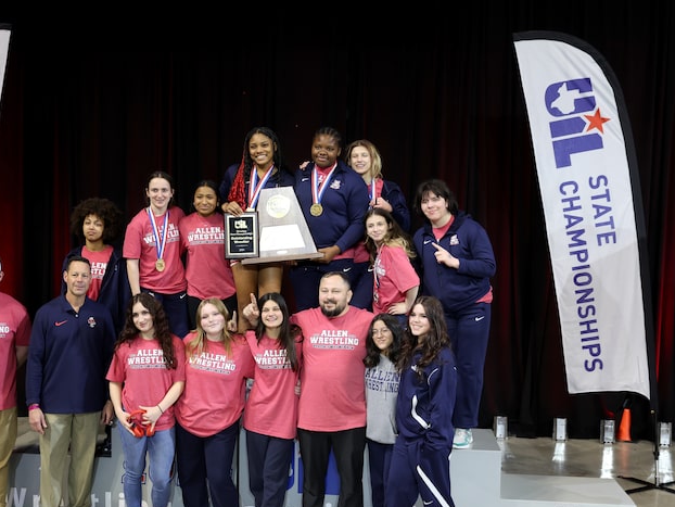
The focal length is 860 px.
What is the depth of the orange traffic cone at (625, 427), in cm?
687.1
